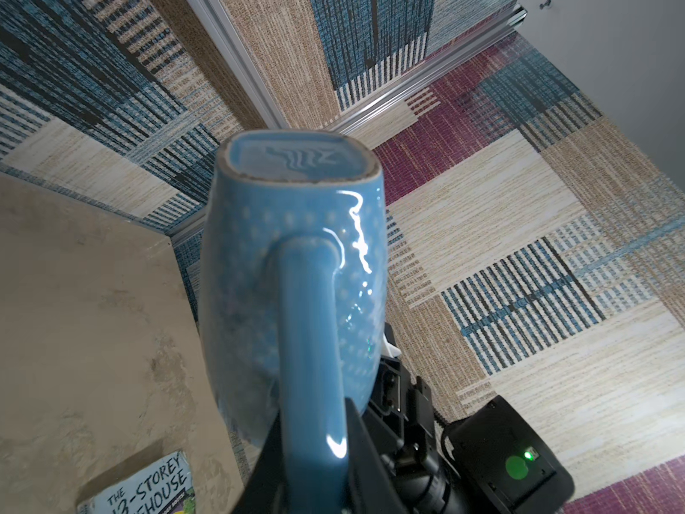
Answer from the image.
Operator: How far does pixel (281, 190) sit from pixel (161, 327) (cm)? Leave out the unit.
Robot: 58
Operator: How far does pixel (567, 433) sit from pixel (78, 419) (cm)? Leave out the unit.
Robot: 73
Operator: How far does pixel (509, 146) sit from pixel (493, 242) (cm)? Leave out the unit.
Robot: 19
